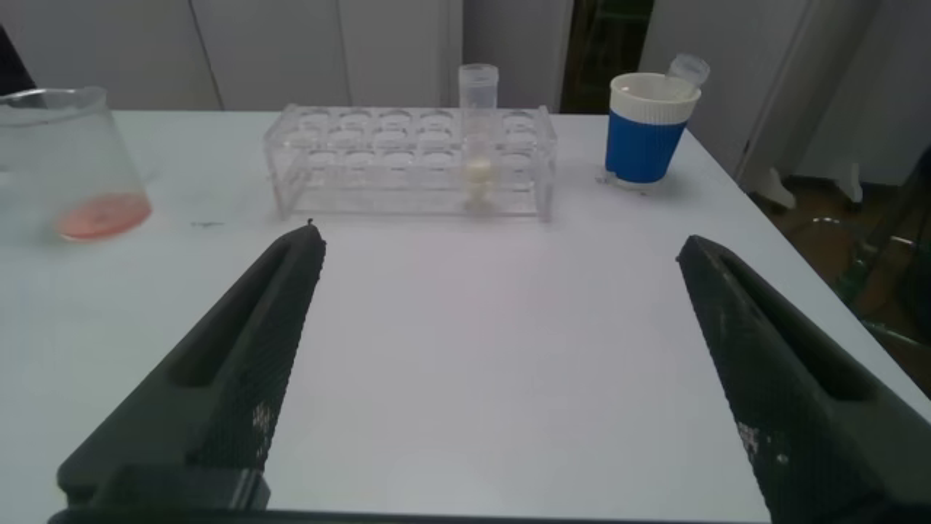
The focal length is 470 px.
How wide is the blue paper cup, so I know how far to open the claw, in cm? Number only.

6.5

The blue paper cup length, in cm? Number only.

10.4

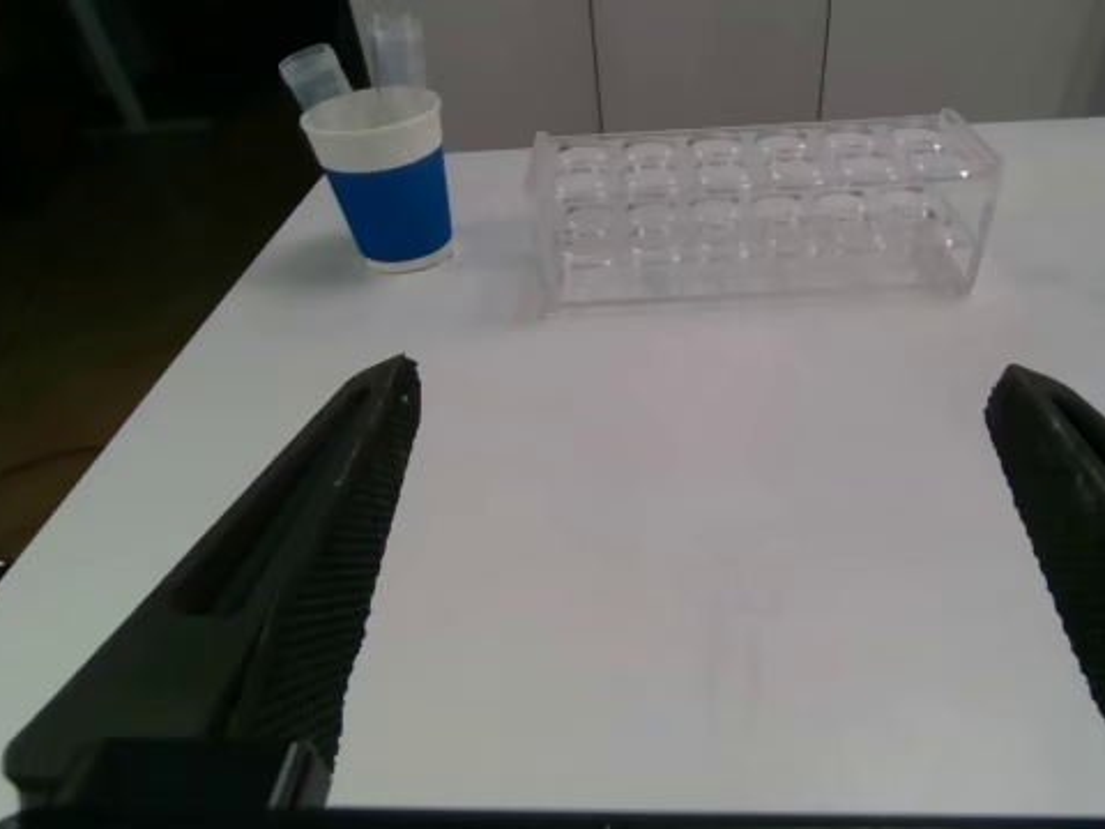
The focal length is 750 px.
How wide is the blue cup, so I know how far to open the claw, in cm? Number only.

6.5

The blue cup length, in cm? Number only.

10.5

